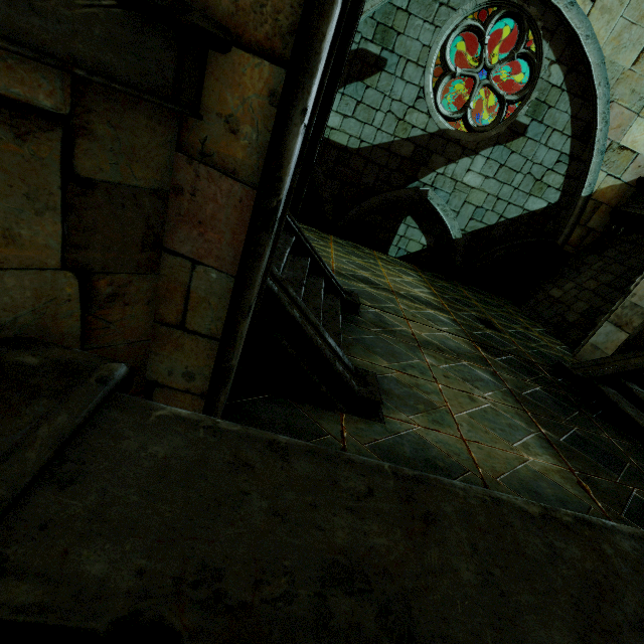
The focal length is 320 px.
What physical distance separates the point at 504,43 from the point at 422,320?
13370 millimetres

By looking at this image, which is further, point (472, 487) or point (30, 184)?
point (472, 487)

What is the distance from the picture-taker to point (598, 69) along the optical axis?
7.96m

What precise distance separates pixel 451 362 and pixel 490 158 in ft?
23.1

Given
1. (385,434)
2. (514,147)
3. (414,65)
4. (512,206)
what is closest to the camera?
(385,434)

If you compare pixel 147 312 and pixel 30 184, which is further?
pixel 147 312

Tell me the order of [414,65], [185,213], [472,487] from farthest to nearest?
[414,65]
[472,487]
[185,213]

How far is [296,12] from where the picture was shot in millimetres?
1133

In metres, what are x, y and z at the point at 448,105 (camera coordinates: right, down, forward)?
(7.13, -12.25, 18.19)

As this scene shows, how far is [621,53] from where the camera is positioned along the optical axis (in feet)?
25.7

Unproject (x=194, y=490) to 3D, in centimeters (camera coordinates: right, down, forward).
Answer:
(-44, 58, 111)

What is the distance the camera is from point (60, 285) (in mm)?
1333

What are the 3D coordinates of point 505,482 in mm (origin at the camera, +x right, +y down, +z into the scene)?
(1781, 1557, 3123)

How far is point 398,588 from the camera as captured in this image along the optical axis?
1.07 metres

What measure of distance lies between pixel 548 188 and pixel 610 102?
2.24 meters

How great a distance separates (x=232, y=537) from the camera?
1024mm

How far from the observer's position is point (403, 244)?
998 centimetres

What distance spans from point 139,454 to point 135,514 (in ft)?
0.70

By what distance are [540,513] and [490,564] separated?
20.8 inches

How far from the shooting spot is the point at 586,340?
747cm

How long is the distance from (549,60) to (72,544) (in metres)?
11.8

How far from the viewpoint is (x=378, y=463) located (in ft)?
4.92

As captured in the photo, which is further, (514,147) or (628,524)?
(514,147)
